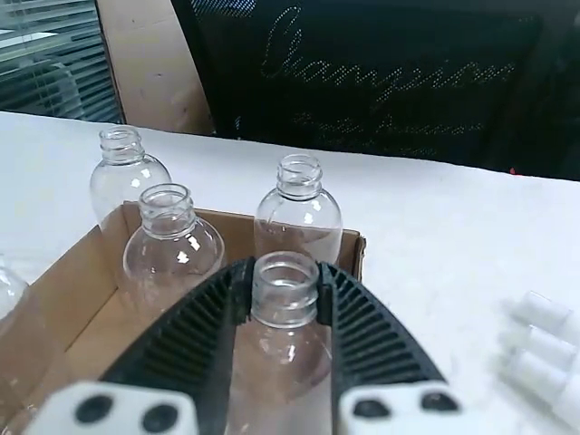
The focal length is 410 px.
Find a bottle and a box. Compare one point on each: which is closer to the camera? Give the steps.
Bottle: at (299, 219), depth ≈ 17.1 cm
Box: at (87, 314), depth ≈ 23.8 cm
Compare the depths: 17.1 < 23.8
Closer: bottle
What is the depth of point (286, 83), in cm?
53.4
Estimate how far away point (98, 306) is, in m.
0.246
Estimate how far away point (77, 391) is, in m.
0.076
